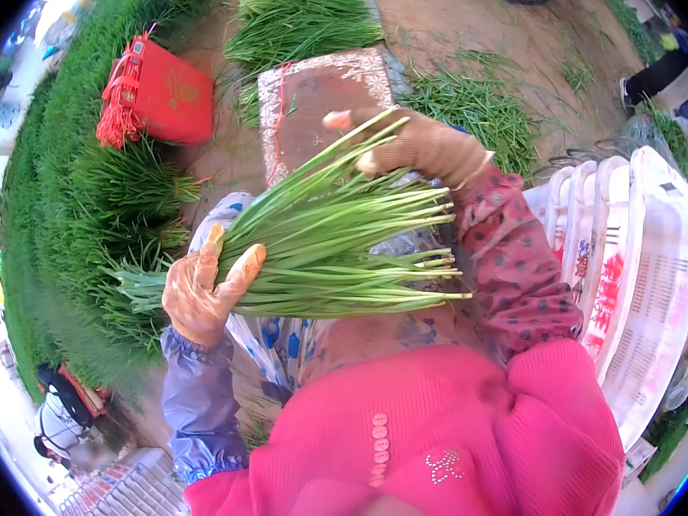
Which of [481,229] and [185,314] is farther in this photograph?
[481,229]

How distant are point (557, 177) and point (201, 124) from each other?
3.700 feet

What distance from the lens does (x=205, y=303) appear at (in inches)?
9.12

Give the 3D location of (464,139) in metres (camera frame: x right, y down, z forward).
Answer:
(0.122, -0.120, 0.227)

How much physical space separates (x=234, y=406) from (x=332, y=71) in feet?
2.310

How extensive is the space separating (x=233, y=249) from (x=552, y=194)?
58.7cm

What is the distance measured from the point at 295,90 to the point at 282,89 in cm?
3.5

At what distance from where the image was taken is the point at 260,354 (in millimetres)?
409

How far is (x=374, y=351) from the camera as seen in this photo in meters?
0.299

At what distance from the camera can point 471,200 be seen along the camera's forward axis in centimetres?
24.7

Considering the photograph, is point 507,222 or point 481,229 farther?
point 481,229

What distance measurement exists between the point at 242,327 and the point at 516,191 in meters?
0.421

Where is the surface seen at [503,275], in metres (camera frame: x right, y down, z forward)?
(0.169, 0.019, 0.244)

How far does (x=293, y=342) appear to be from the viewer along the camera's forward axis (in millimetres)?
407

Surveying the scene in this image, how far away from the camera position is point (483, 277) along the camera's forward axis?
0.862 ft

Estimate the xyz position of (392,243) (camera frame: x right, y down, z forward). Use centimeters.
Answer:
(7.4, -2.2, 39.8)

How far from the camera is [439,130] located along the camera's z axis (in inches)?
8.99

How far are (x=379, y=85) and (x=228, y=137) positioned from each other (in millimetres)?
619

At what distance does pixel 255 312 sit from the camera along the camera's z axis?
26.0 centimetres

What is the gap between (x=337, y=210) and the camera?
24.6cm
